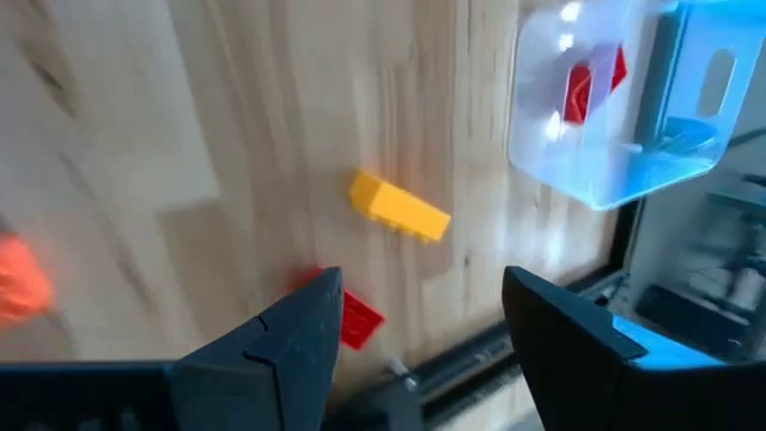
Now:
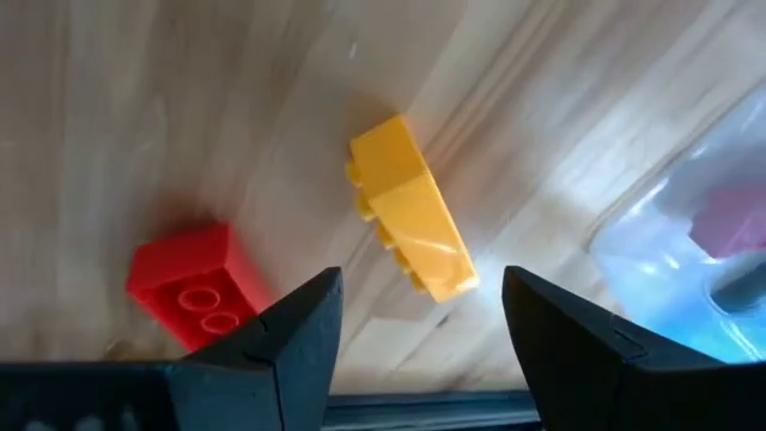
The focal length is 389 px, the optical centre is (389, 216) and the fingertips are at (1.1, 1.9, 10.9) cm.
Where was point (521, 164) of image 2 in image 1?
[433, 145]
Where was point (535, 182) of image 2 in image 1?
[449, 149]
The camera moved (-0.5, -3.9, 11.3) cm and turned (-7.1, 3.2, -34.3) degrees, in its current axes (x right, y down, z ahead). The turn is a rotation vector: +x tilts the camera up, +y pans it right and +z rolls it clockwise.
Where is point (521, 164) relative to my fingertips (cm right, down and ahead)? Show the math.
In image 1: (433, 145)
Lens distortion: small
Without the rotation = (433, 145) rotated by (7.1, -3.2, 34.3) degrees = (460, 129)
Shift in x = 460 - 521 = -61 px
Pixels from centre = 460 - 389 = 71 px
Depth = (focal length · move right - pixels from centre · move ahead) / shift = (389 · (-0.5) - 71 · 11.3) / (-61) = (-194.5 - 802.3) / (-61) = -996.8 / (-61) = 16.3 cm
Right of the camera = (x - centre x) · depth / focal length = (521 - 389) · 16.3 / 389 = 5.5 cm
Down from the camera = (y - centre y) · depth / focal length = (164 - 216) · 16.3 / 389 = -2.2 cm
From the fingertips = (right, down, depth) - fingertips = (5.5, -2.2, 16.3) - (1.1, 1.9, 10.9) = (4.4, -4.1, 5.4) cm
If I closed now, would that point be between the fingertips? no
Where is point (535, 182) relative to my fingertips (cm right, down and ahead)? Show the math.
In image 1: (449, 149)
Lens distortion: small
Without the rotation = (449, 149) rotated by (7.1, -3.2, 34.3) degrees = (471, 142)
Shift in x = 471 - 535 = -64 px
Pixels from centre = 471 - 389 = 82 px
Depth = (focal length · move right - pixels from centre · move ahead) / shift = (389 · (-0.5) - 82 · 11.3) / (-64) = (-194.5 - 926.6) / (-64) = -1121.1 / (-64) = 17.5 cm
Right of the camera = (x - centre x) · depth / focal length = (535 - 389) · 17.5 / 389 = 6.6 cm
Down from the camera = (y - centre y) · depth / focal length = (182 - 216) · 17.5 / 389 = -1.5 cm
From the fingertips = (right, down, depth) - fingertips = (6.6, -1.5, 17.5) - (1.1, 1.9, 10.9) = (5.5, -3.4, 6.6) cm
If I closed now, would that point be between the fingertips? no
